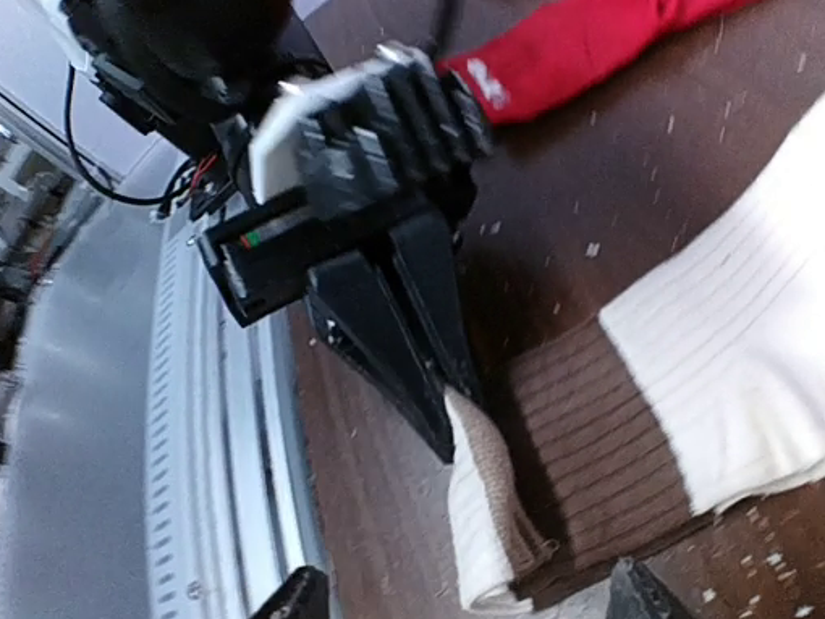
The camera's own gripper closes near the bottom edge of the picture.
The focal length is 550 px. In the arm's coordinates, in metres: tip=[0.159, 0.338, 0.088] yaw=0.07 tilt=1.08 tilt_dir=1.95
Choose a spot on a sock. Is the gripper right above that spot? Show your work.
Sock: at (725, 383)
Where the gripper would land: (597, 599)
Error right in the image ≈ 0.050 m
Error up in the image ≈ 0.058 m
Image right, in the arm's axes = (cos(yaw), sin(yaw)) = (cos(0.07), sin(0.07)) = (0.998, 0.070)
Image up, in the arm's axes = (-sin(yaw), cos(yaw)) = (-0.070, 0.998)
Move = error right × image right + error up × image up = 0.050 × (0.998, 0.070) + 0.058 × (-0.070, 0.998) = (0.046, 0.061) m
Target = tip + move = (0.159, 0.338) + (0.046, 0.061) = (0.205, 0.399) m
Length of the move = √(0.046² + 0.061²) = 0.076 m
Lined up (within 0.02 m)? 0.076 ≥ 0.02, so no
